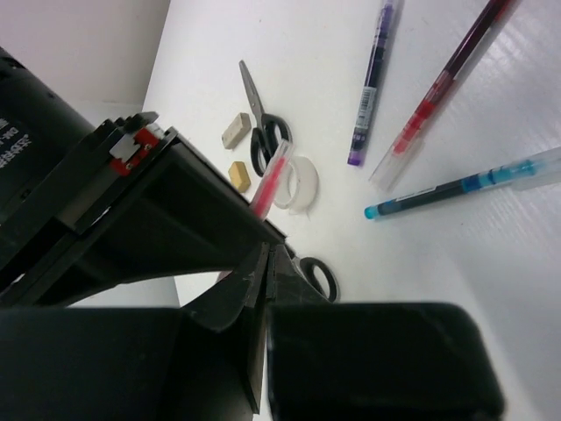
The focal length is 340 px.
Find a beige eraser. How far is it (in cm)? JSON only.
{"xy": [238, 174], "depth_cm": 40.2}
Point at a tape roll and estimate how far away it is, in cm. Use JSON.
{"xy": [296, 192], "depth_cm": 30.2}
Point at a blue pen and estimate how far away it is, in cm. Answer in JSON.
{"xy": [540, 167], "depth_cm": 16.7}
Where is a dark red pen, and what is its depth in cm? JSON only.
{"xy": [400, 153], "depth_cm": 23.1}
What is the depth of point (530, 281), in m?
0.17
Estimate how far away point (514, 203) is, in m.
0.18
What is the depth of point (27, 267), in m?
0.13
